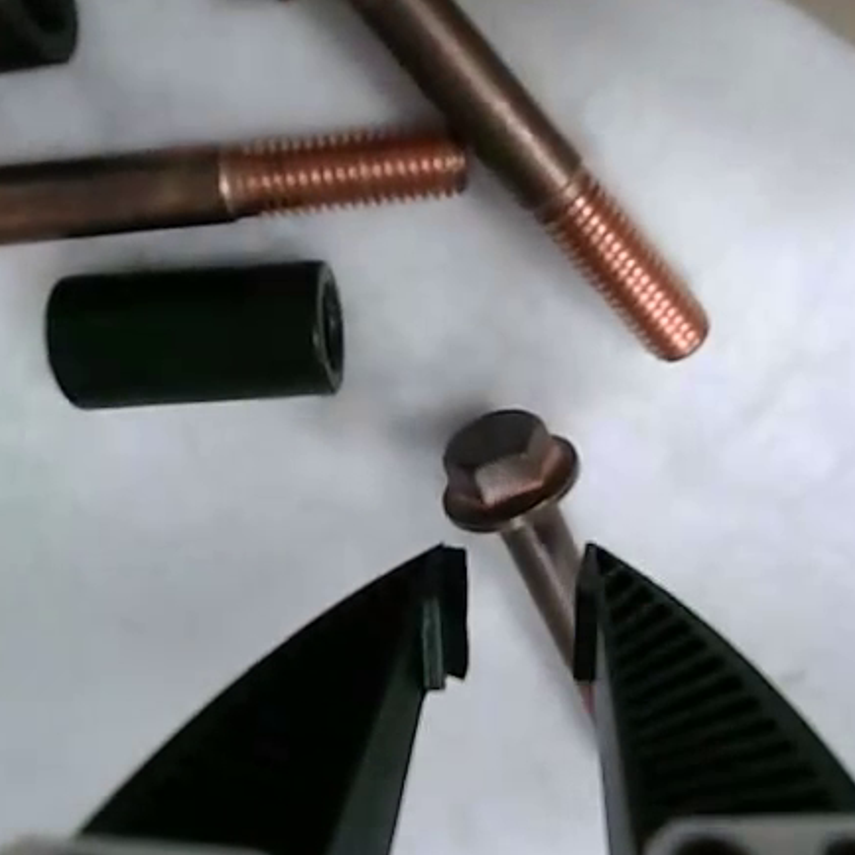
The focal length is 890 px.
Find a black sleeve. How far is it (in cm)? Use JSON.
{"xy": [197, 335], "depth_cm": 12.4}
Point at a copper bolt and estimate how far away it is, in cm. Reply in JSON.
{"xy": [515, 475], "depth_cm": 13.6}
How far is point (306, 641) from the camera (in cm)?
11.2
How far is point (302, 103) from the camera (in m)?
0.131
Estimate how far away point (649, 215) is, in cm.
13.8
